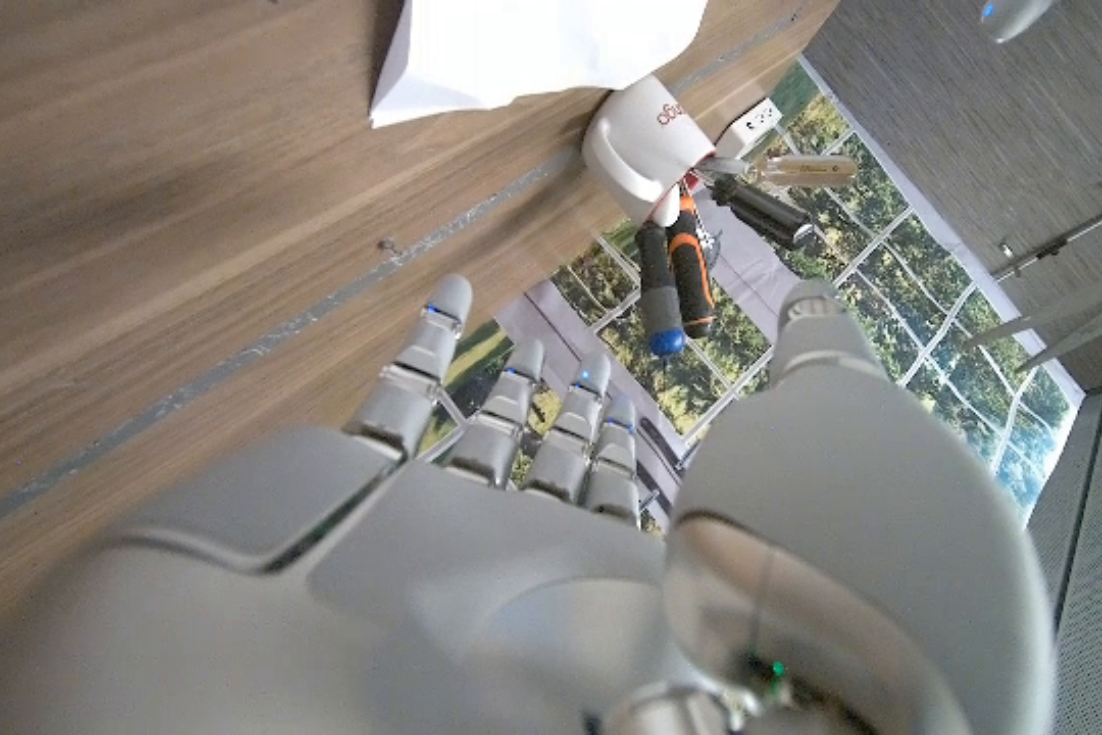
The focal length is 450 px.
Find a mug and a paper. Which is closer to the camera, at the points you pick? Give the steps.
Mug: pixel (643, 143), depth: about 37.2 cm
Paper: pixel (480, 52), depth: about 22.6 cm
Depths: 22.6 < 37.2
Closer to the camera: paper
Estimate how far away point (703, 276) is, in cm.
41.7
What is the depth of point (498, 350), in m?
0.619
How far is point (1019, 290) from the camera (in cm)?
175.9
